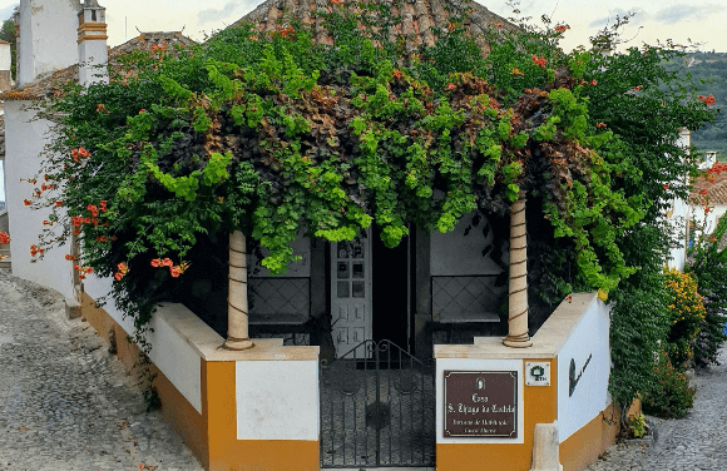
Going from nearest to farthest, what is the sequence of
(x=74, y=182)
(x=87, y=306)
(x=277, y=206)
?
1. (x=277, y=206)
2. (x=74, y=182)
3. (x=87, y=306)

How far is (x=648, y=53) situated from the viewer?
385 inches

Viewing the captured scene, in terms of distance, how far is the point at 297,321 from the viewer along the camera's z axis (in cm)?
1146

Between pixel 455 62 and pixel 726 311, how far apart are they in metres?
16.7

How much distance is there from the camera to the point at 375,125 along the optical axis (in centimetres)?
800

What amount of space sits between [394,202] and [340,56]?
187 centimetres

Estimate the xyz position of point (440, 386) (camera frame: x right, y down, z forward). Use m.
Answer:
(0.69, 1.35, 8.21)

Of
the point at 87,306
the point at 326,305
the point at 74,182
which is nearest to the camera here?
the point at 74,182

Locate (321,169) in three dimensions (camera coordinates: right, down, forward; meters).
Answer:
(-0.35, -0.55, 7.72)

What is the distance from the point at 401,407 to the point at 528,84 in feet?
11.9

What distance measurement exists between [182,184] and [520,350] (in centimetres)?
332

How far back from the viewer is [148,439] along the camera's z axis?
9549 mm

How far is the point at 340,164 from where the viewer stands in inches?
311

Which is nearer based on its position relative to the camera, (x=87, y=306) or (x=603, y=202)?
(x=603, y=202)

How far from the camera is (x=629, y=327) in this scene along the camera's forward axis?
1099 centimetres

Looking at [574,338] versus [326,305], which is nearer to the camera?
[574,338]

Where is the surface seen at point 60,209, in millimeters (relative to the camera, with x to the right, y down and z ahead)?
(-5518, -471, 16837)

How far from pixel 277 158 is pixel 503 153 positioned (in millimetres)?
1970

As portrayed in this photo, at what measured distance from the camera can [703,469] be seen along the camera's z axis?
10775 millimetres

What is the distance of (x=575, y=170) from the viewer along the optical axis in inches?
322

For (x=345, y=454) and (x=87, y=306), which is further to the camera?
(x=87, y=306)

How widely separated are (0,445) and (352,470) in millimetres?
3644

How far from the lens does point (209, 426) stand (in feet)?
27.2
